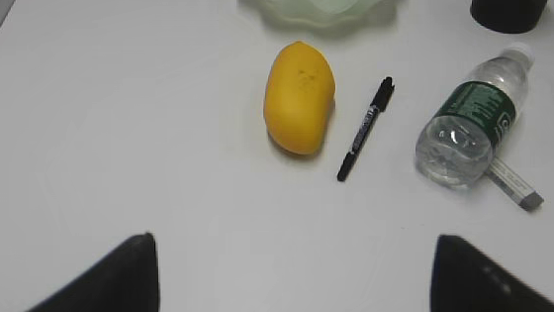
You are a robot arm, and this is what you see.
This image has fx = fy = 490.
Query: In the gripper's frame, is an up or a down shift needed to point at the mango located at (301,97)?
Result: down
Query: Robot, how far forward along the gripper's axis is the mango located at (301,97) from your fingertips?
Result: 12 inches
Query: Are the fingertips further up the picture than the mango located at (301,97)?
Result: no
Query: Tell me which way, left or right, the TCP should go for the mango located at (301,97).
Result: right
